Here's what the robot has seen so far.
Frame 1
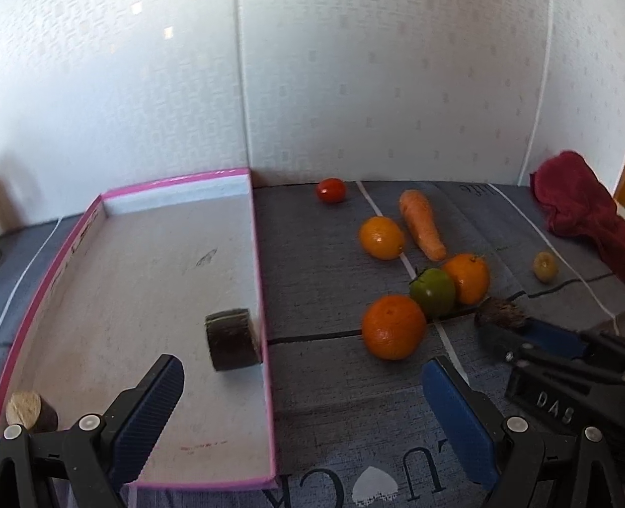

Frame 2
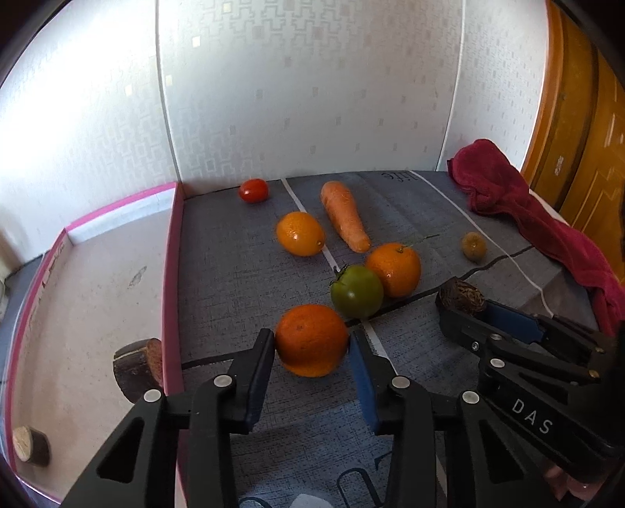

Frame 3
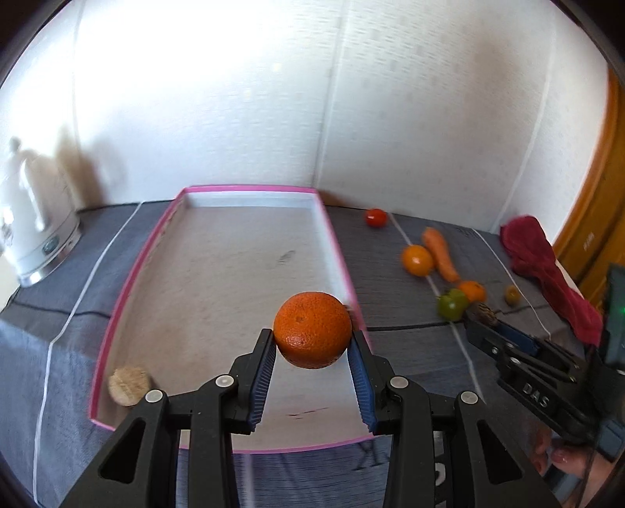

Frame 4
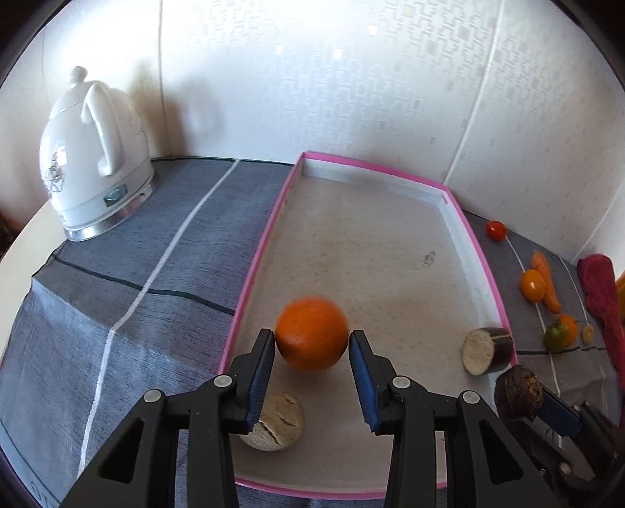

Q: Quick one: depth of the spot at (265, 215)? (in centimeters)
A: 21.7
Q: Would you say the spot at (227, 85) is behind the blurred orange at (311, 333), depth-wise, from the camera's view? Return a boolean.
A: true
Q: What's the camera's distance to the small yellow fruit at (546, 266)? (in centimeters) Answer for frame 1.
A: 22.3
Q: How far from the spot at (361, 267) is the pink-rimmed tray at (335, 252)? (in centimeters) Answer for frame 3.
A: 4.6
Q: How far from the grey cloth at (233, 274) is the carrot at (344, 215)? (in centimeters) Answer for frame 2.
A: 10.2
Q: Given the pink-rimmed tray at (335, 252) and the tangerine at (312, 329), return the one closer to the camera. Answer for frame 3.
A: tangerine
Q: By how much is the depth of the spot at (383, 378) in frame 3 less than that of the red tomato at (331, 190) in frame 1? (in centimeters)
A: 23.2
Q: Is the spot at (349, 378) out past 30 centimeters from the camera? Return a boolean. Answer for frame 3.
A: false
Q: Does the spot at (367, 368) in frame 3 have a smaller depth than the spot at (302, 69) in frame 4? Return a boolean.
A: true
